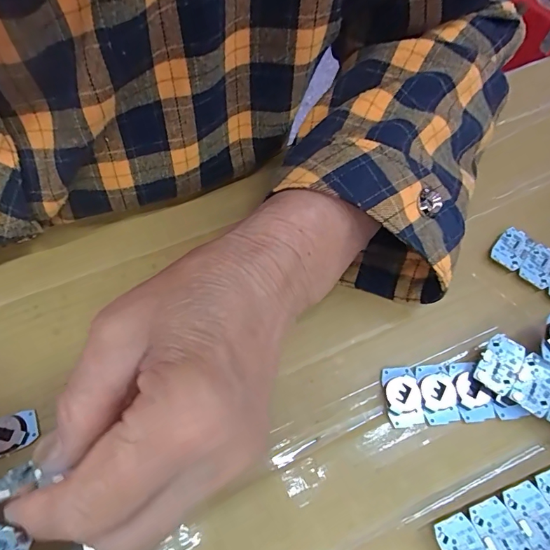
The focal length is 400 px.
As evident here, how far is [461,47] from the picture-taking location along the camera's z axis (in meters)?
0.221

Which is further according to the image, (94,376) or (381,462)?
(381,462)

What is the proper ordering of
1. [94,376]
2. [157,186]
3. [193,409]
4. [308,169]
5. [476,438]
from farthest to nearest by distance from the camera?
[157,186] → [476,438] → [308,169] → [94,376] → [193,409]

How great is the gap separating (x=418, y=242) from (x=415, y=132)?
0.058 meters

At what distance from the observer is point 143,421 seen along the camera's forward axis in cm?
11.7

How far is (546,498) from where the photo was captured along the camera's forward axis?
186 millimetres

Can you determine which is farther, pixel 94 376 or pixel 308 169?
pixel 308 169

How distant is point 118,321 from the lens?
0.463ft

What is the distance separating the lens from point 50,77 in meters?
0.174

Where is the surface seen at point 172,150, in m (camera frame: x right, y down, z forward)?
(-0.057, -0.069, 0.218)

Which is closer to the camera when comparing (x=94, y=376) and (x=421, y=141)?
(x=94, y=376)

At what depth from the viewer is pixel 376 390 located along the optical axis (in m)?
0.213

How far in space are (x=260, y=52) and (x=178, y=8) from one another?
0.164 feet

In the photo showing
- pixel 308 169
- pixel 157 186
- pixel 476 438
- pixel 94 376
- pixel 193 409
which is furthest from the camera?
pixel 157 186

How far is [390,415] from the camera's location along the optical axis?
206 mm

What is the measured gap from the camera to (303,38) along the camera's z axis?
0.651 feet

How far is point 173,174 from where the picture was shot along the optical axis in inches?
9.02

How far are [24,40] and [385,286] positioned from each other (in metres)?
0.210

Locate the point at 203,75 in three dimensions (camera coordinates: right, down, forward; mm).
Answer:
(-35, -98, 193)

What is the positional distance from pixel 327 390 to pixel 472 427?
0.075 meters

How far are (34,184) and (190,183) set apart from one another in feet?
0.275

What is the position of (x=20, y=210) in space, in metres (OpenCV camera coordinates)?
(-0.133, -0.034, 0.202)

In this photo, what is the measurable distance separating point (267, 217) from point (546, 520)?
183 millimetres
